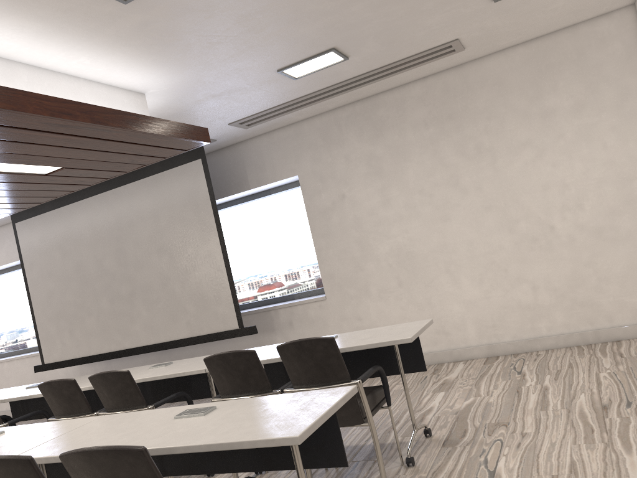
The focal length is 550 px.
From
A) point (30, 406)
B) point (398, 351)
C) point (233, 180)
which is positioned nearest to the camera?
point (398, 351)

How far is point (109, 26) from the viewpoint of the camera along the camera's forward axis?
318cm

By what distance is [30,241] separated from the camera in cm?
730

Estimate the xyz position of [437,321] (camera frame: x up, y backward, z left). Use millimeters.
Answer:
(-862, -5788, -1250)

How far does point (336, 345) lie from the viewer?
304cm

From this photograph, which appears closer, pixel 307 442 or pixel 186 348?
pixel 307 442

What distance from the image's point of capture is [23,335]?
9.03 metres

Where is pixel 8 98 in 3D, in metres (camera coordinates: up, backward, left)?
(0.73, -2.86, 1.61)

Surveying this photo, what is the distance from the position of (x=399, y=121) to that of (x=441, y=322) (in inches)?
85.0

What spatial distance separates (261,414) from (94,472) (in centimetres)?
70

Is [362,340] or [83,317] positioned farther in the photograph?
[83,317]

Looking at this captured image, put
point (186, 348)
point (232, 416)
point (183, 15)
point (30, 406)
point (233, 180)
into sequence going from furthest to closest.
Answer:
1. point (186, 348)
2. point (233, 180)
3. point (30, 406)
4. point (183, 15)
5. point (232, 416)

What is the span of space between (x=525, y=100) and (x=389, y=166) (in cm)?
148

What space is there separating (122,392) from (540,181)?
13.5 feet

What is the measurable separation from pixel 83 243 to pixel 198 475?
391 cm

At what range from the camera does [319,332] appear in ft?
20.9

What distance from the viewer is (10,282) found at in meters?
9.07

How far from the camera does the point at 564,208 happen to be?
5.22 m

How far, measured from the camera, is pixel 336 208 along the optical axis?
6.18 m

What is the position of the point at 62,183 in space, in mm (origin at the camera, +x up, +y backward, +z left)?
(475, -4683, 2173)

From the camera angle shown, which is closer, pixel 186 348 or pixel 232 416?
pixel 232 416

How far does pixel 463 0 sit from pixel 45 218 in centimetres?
577

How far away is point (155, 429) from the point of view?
2426 millimetres
